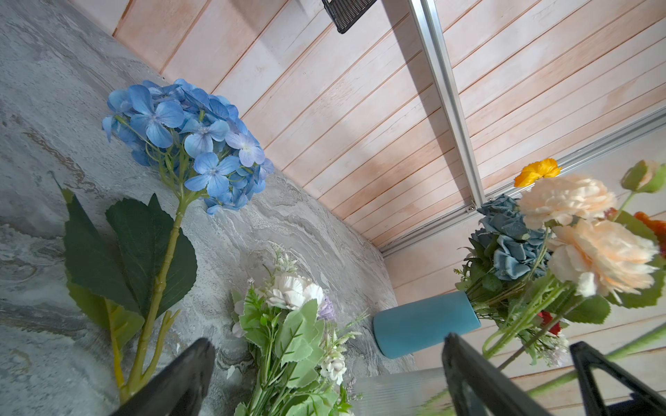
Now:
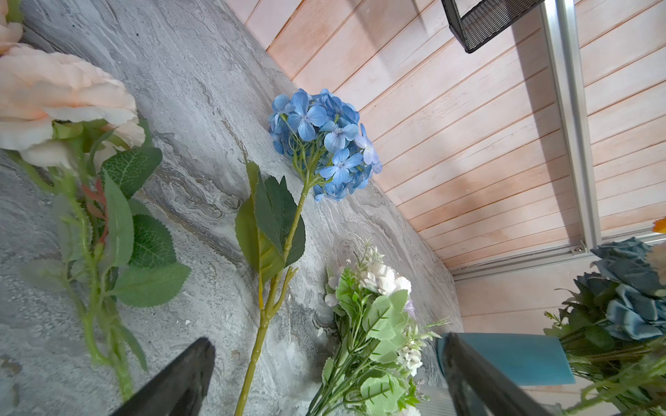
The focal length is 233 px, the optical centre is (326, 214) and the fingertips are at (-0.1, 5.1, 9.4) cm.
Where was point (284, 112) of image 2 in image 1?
[123, 113]
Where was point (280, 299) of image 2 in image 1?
[154, 360]
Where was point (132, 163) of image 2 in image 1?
out of view
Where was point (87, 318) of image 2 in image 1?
out of view
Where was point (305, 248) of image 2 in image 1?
[196, 277]
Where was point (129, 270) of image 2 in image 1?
out of view
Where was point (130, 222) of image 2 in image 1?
out of view
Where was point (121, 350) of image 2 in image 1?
out of view
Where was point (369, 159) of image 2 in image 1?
[250, 161]
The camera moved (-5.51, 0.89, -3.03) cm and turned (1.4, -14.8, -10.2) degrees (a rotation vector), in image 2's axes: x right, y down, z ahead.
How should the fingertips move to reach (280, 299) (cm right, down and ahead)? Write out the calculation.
Match in image 1: (154, 360)
Lens distortion: small
Corrected for the turn = (154, 360) rotated by (-1.4, 14.8, 10.2) degrees = (213, 322)
Disparity in x = 213 - 280 = -67 px
Pixels from centre = 213 - 326 = -113 px
Depth = (focal length · move right - pixels from centre · move ahead) / disparity = (233 · (-5.51) - (-113) · (-3.03)) / (-67) = (-1283.83 - 342.39) / (-67) = -1626.22 / (-67) = 24.3 cm
Right of the camera ≈ -4.7 cm
Down from the camera ≈ 8.2 cm
From the fingertips = (right, down, depth) - fingertips = (-4.7, 8.2, 24.3) - (-0.1, 5.1, 9.4) = (-4.6, 3.1, 14.9) cm
If I closed now, would that point be between the fingertips? no
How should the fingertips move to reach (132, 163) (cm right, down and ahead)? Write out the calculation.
Match in image 1: out of view, so can't triangulate
Depth ≈ 16.1 cm
Right of the camera ≈ -13.4 cm
Down from the camera ≈ -3.3 cm
From the fingertips = (right, down, depth) - fingertips = (-13.4, -3.3, 16.1) - (-0.1, 5.1, 9.4) = (-13.3, -8.4, 6.7) cm
If I closed now, would that point be between the fingertips? no
